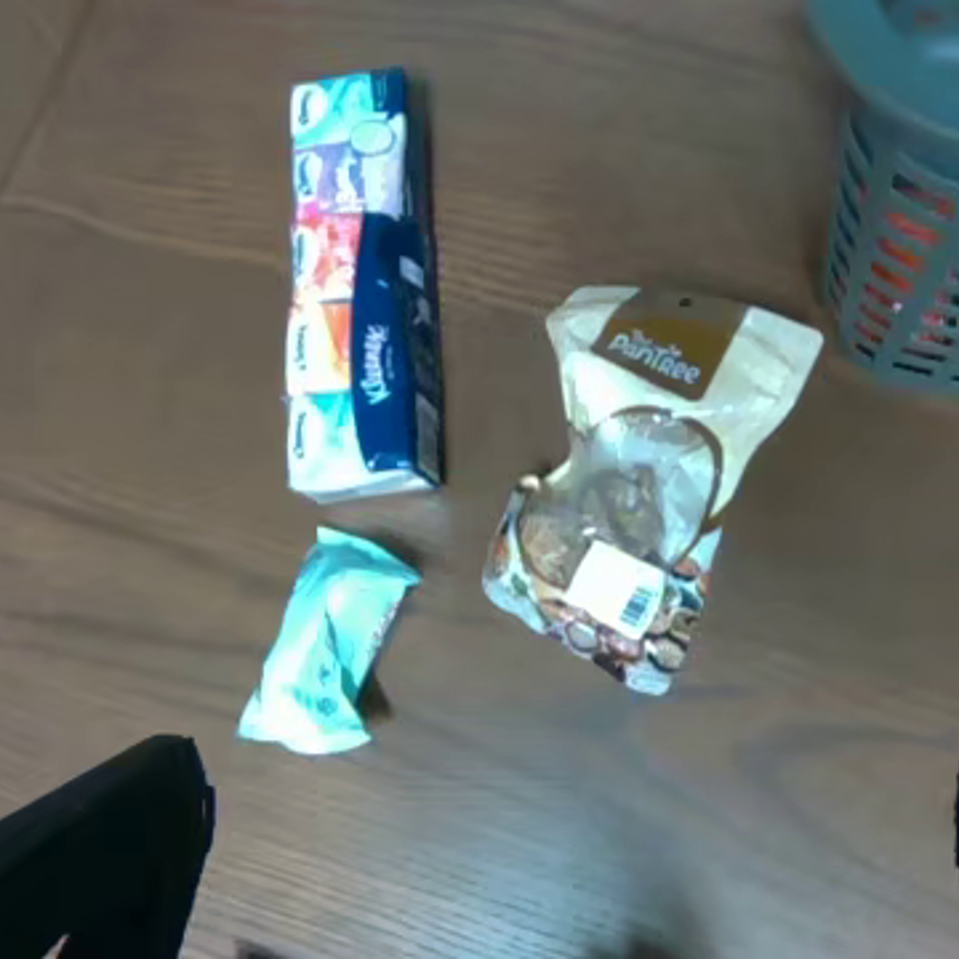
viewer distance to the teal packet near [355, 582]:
18 inches.
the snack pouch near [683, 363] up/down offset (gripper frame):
3 inches down.
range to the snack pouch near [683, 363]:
18 inches.
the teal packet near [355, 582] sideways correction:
5 inches left.
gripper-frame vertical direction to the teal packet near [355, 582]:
Down.
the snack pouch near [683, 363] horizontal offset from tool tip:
2 inches right.
